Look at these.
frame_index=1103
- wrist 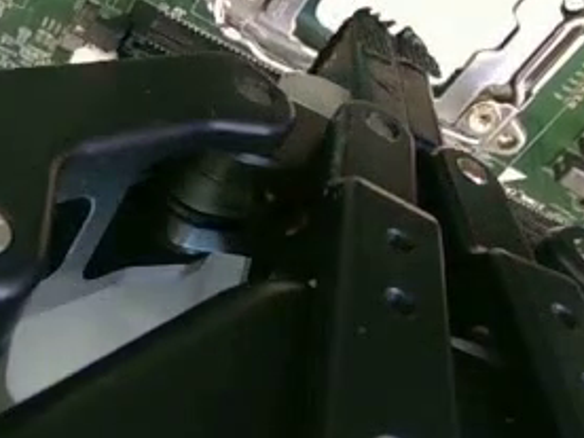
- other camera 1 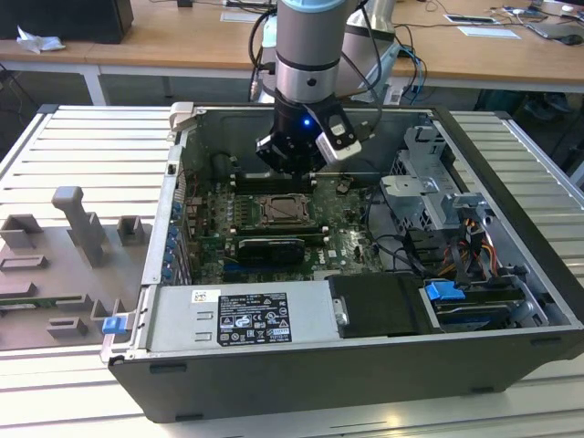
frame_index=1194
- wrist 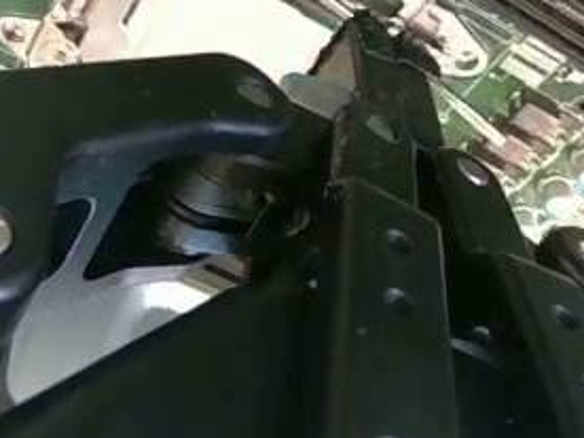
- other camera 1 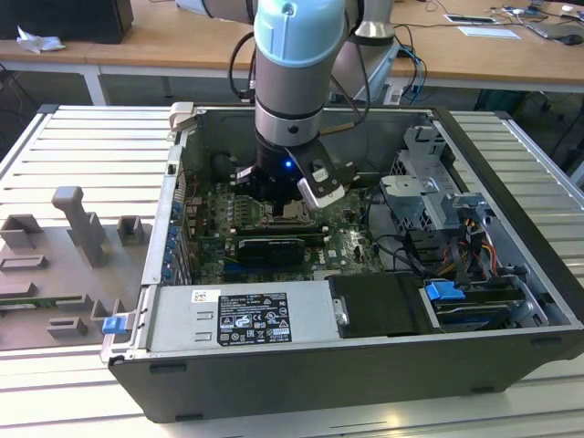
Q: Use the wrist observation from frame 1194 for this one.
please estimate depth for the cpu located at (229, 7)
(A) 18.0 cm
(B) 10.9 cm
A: (A)
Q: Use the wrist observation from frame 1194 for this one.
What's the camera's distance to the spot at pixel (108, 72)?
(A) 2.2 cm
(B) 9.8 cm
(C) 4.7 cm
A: (B)
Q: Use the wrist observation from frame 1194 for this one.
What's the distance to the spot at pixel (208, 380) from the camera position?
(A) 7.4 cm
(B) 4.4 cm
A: (A)
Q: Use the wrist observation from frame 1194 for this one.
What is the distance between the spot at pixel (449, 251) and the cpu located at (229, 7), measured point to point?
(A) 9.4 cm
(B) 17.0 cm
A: (A)
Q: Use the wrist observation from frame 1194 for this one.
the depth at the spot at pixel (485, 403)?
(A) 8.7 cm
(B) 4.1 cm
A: (A)
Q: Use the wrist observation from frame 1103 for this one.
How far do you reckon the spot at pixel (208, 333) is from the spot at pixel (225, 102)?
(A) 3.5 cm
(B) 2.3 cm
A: (A)
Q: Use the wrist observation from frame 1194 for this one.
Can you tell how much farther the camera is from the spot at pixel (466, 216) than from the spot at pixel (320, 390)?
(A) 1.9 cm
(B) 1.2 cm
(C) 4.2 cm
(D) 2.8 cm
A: (C)
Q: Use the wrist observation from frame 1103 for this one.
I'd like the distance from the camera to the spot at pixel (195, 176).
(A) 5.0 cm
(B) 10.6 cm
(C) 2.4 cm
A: (B)
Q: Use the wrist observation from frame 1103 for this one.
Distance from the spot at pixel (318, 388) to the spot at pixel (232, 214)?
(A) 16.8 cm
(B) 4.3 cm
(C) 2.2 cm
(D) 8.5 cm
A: (B)
